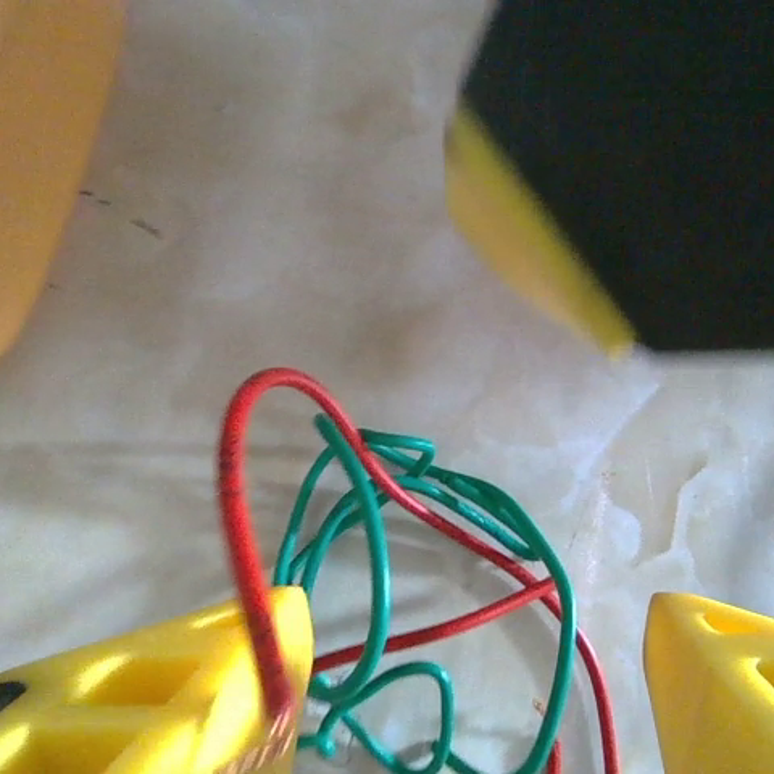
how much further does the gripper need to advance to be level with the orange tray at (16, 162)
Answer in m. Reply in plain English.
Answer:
0.086m from the fingertips.
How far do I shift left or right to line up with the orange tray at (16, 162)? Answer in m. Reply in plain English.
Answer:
Best guess: 0.108m to the left.
